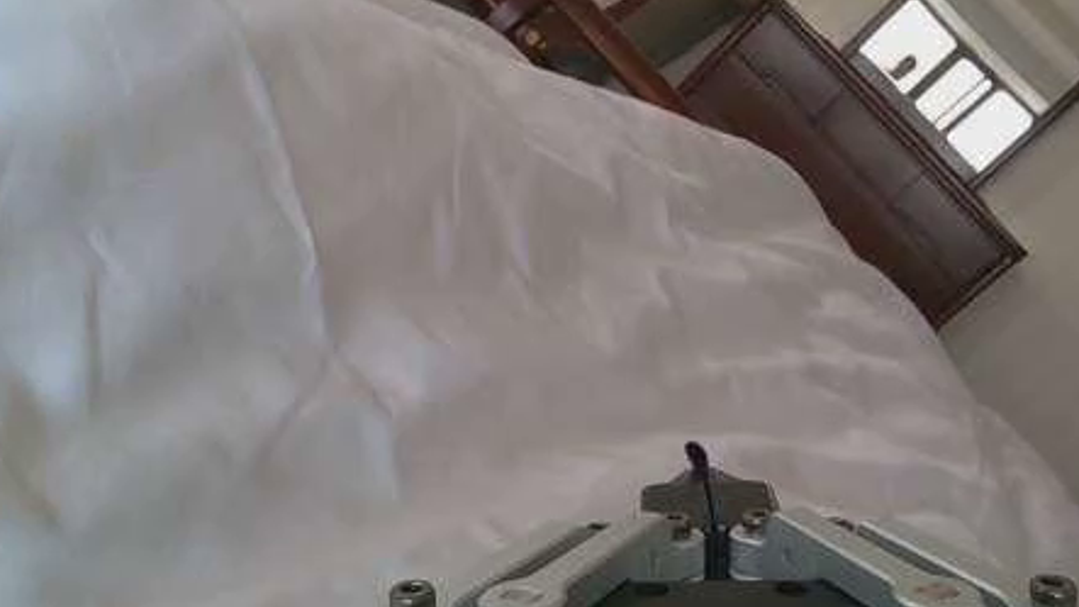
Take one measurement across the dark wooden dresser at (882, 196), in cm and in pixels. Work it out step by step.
Physical size ≈ 110.3 cm
Edges: (723, 42), (979, 290)
Size in pixels = √((979 − 723)² + (290 − 42)²) = 356 px
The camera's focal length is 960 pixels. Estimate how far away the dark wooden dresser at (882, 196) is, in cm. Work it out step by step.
Depth = focal length × physical size / size in pixels = 960 × 110.3 / 356 = 297.4 cm
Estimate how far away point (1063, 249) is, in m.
3.26
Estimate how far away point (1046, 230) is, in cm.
327.2
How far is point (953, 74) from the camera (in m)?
3.28
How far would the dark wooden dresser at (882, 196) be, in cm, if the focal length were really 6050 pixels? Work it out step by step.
Depth = focal length × physical size / size in pixels = 6050 × 110.3 / 356 = 1874.5 cm
